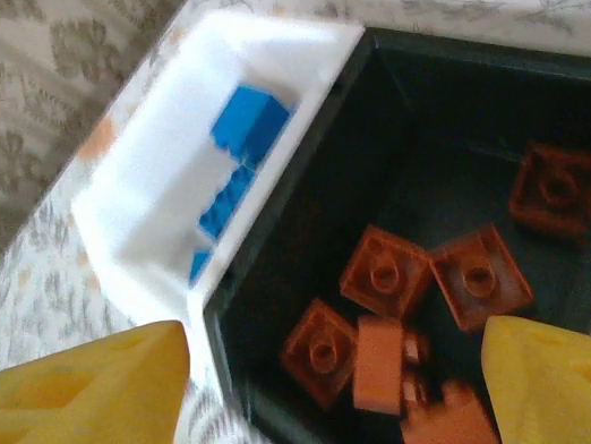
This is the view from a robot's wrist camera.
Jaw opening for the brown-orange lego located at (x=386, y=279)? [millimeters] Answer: roughly 36 mm
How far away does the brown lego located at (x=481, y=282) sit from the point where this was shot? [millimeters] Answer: The depth is 181 mm.
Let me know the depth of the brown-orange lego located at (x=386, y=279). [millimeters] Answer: Depth: 201 mm.
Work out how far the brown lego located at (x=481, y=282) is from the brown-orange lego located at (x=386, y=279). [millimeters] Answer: Looks like 42 mm.
